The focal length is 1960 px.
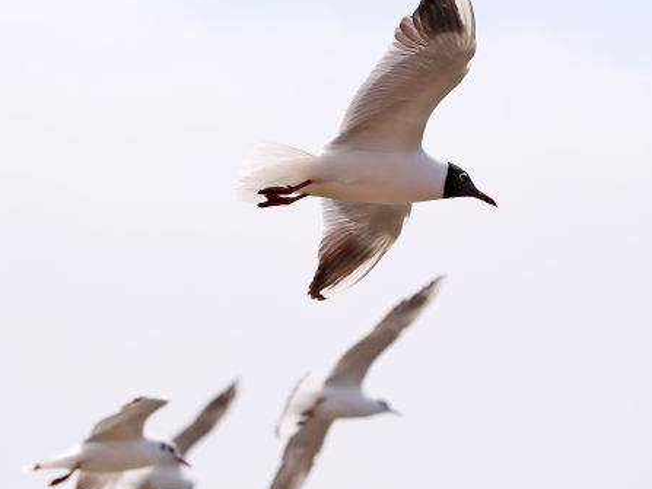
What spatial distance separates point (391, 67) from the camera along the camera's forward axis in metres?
11.1

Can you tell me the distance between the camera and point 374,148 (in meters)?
11.6

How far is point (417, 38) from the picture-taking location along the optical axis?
10.9 m

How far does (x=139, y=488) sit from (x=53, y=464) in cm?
383

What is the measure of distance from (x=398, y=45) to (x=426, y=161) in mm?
877

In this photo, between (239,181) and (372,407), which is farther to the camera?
(372,407)

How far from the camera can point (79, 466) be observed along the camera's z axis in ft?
55.8

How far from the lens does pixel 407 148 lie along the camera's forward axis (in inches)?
457

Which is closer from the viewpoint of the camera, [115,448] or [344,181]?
[344,181]

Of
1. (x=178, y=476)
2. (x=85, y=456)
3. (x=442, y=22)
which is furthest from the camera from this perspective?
(x=178, y=476)

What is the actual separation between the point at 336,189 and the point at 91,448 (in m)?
6.32

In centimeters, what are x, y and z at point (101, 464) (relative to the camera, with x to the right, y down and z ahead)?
(-198, 194, 1727)

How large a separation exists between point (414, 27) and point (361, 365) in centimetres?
791

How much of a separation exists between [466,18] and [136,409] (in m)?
6.82

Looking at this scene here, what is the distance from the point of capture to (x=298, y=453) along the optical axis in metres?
18.8

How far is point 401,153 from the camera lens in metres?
11.6

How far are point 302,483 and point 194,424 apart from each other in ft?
6.16

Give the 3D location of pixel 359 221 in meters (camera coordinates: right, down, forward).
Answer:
(0.21, -0.15, 12.32)

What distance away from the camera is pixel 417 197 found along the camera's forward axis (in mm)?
11715

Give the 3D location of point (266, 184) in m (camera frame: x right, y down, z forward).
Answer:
(-0.35, -0.35, 11.57)

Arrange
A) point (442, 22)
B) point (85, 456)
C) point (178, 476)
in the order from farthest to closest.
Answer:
point (178, 476) > point (85, 456) > point (442, 22)

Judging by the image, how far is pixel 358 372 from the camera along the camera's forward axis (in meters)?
18.6

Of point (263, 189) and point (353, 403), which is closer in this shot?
point (263, 189)
